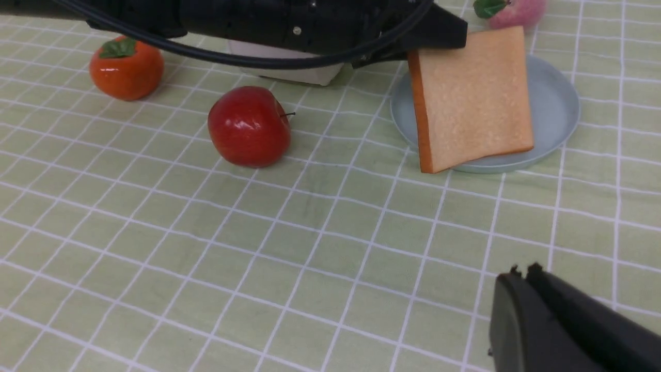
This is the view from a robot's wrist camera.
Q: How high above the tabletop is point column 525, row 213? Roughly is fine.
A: 0mm
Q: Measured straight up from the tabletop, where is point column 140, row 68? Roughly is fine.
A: 46mm
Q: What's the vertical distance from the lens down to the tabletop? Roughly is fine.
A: 348mm
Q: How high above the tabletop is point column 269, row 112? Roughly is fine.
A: 65mm
